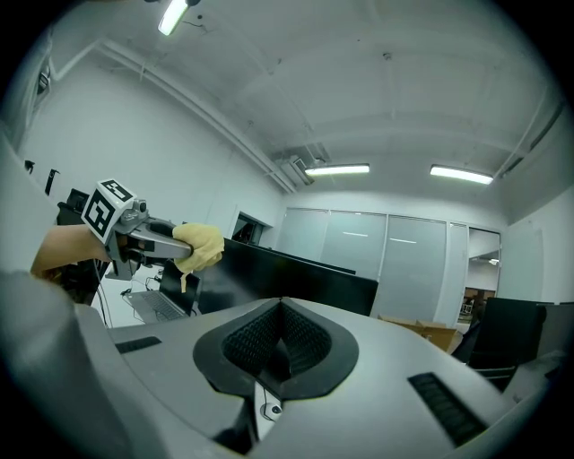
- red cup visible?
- No
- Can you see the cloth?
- Yes
